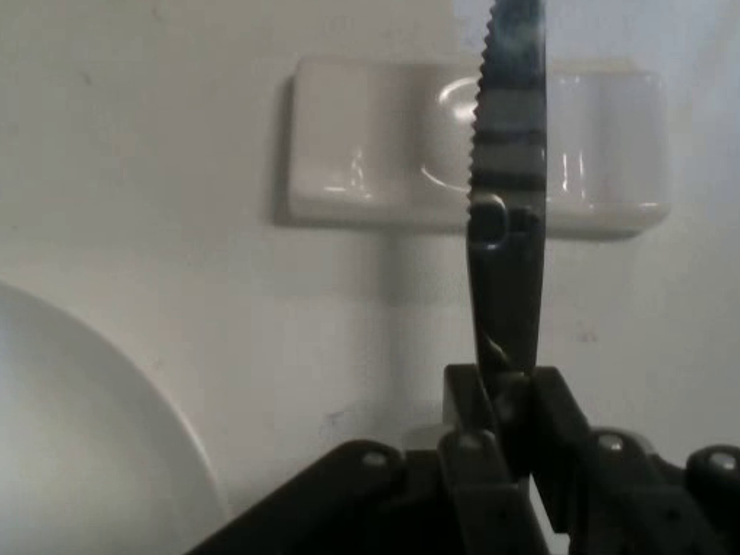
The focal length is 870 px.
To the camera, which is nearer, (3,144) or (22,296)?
(22,296)

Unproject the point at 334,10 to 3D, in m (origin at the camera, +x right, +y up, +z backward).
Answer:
(-0.010, 0.078, -0.255)

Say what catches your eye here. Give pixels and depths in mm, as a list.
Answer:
- metal knife [511,142]: 175 mm
- white bowl [12,432]: 229 mm

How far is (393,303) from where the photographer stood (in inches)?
9.81

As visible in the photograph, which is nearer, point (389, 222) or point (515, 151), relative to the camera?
point (515, 151)

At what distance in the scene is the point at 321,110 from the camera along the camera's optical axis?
0.233 metres

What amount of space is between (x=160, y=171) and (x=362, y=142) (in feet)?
0.194

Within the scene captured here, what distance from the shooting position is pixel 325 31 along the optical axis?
0.834 ft

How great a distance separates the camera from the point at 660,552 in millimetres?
104

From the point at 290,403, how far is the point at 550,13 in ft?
0.448

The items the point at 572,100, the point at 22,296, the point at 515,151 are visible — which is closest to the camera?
the point at 515,151

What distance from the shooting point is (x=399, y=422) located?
24.6cm

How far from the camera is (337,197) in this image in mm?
232

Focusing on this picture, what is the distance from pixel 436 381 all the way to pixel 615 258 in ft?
0.207

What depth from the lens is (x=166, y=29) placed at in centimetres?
25.0

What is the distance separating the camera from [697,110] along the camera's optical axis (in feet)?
0.856

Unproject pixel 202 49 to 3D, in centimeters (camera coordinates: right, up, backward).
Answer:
(-4.8, 6.5, -25.1)

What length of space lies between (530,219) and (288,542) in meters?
0.089
